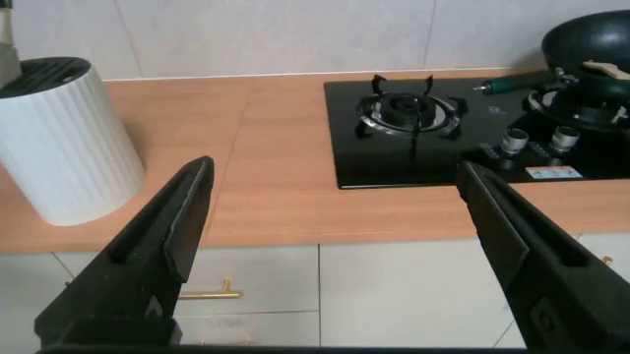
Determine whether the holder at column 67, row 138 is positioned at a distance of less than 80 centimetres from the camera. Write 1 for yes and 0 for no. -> 1
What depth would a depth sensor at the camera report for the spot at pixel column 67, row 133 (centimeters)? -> About 39.4 centimetres from the camera.
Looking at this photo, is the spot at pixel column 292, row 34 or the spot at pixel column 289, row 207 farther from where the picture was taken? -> The spot at pixel column 292, row 34 lies farther out.
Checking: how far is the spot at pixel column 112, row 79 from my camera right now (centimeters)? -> Roughly 90.4 centimetres.
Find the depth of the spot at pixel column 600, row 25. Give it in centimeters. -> 70.8 centimetres from the camera.
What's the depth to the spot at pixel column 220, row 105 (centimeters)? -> About 74.8 centimetres.
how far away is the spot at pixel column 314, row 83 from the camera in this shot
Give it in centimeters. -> Looks like 83.8 centimetres.
